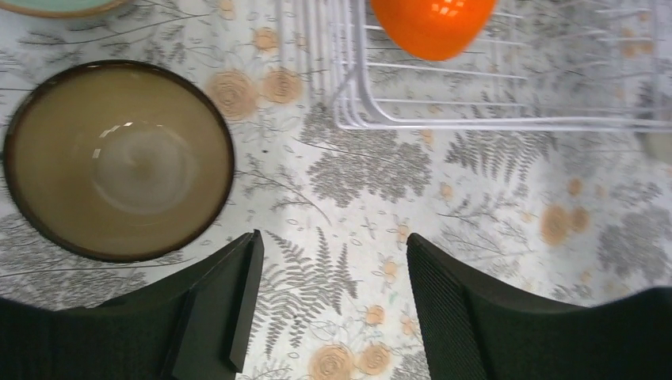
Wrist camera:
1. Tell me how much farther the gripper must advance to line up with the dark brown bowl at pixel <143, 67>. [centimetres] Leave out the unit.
9.5
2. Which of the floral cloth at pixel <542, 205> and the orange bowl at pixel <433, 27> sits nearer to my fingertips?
orange bowl
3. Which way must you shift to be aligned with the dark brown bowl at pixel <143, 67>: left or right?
left
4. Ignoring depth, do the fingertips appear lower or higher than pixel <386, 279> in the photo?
higher
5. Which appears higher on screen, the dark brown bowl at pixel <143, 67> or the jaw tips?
the dark brown bowl at pixel <143, 67>
